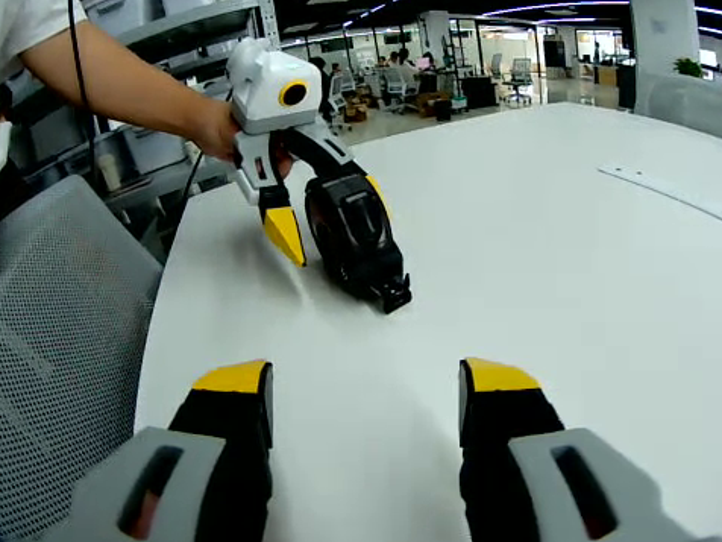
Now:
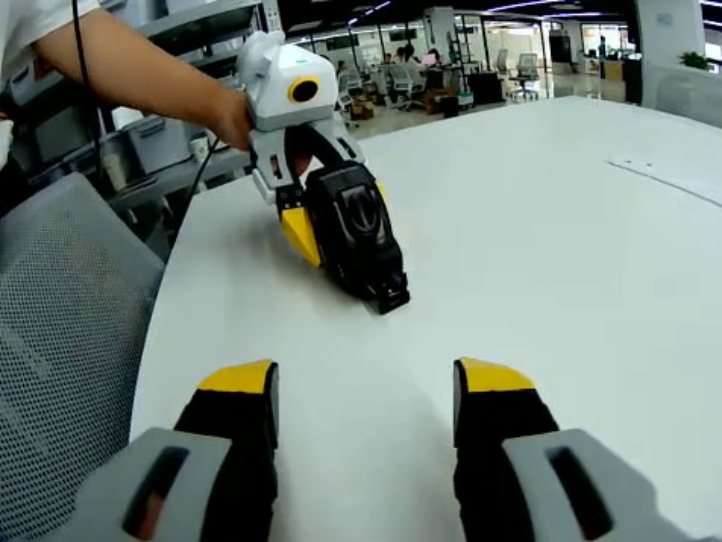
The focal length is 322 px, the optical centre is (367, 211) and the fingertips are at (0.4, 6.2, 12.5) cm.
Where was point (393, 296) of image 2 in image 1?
[397, 296]
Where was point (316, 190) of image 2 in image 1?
[319, 196]
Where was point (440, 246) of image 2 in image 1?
[436, 251]
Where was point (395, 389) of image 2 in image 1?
[394, 390]
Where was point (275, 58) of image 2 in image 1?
[266, 62]
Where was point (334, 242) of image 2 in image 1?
[339, 246]
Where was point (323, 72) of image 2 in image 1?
[312, 76]
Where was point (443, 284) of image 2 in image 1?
[443, 285]
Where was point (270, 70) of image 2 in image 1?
[262, 73]
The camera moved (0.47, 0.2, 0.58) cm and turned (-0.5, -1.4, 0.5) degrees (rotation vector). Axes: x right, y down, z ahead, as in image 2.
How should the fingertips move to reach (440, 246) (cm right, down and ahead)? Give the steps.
In image 1: (436, 251)
Lens distortion: small
Without the rotation = (436, 251) rotated by (0.5, 1.4, -0.5) degrees = (445, 248)
Parallax in x = 445 - 440 = 5 px, too small to triangulate
Estimated depth ~ 26.3 cm
Right of the camera = (x - centre x) * depth / focal length = (440 - 367) * 26.3 / 322 = 6.0 cm
Down from the camera = (y - centre y) * depth / focal length = (246 - 211) * 26.3 / 322 = 2.9 cm
From the fingertips = (right, down, depth) - fingertips = (6.0, 2.9, 26.3) - (0.4, 6.2, 12.5) = (5.6, -3.3, 13.8) cm
Between the fingers? no
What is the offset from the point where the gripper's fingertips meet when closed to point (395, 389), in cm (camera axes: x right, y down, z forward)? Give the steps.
In image 1: (394, 390)
Lens distortion: too large to triangulate
Estimated depth ~ 15.0 cm
Right of the camera ~ 1.4 cm
Down from the camera ~ 9.3 cm
From the fingertips = (right, down, depth) - fingertips = (1.4, 9.3, 15.0) - (0.4, 6.2, 12.5) = (1.0, 3.1, 2.5) cm
Between the fingers? no
